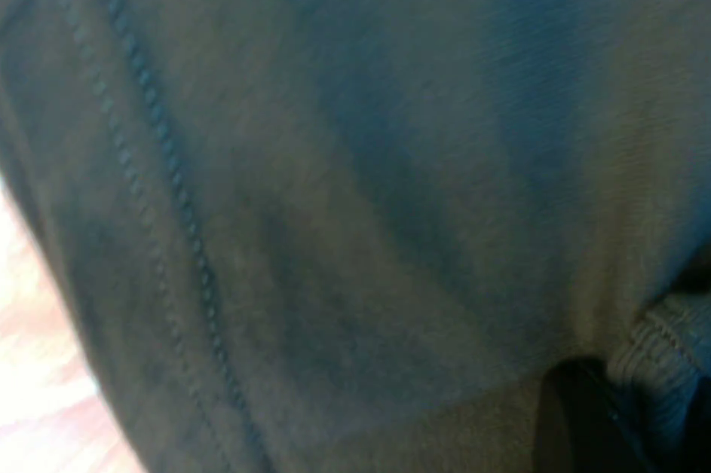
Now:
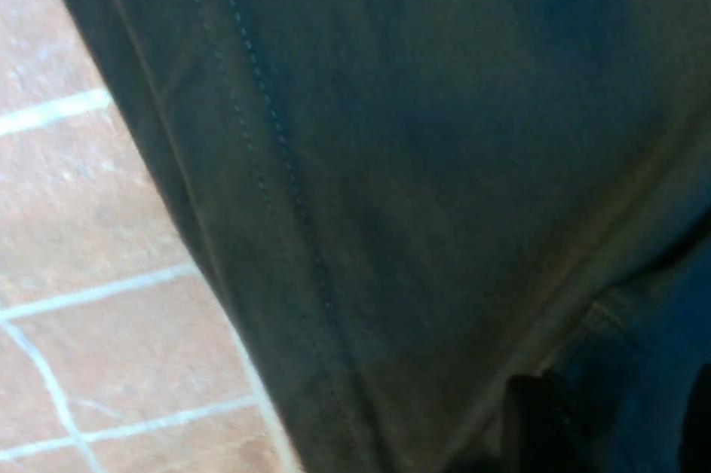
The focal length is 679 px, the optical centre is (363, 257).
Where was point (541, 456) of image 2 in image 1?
on the gripper
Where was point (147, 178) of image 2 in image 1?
[55, 281]
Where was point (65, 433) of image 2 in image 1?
out of view
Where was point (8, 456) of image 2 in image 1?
out of view
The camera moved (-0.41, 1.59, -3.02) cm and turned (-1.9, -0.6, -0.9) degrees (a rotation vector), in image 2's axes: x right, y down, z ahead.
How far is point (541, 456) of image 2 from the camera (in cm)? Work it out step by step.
Match in image 1: it moves with the camera, so can't triangulate
Depth by eye ≈ 9.2 cm
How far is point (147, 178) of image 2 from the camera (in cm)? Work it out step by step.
Match in image 1: (55, 281)
Lens distortion: small
Corrected for the turn = (55, 281) rotated by (1.9, 0.6, 0.9) degrees = (64, 254)
Parallax in x = 64 - 147 = -83 px
Pixels from centre = 64 - 363 = -299 px
Depth = (focal length * move right - pixels from centre * move ahead) / parallax = (679 * (-0.41) - (-299) * (-3.02)) / (-83) = (-278.39 - 902.98) / (-83) = -1181.37 / (-83) = 14.2 cm
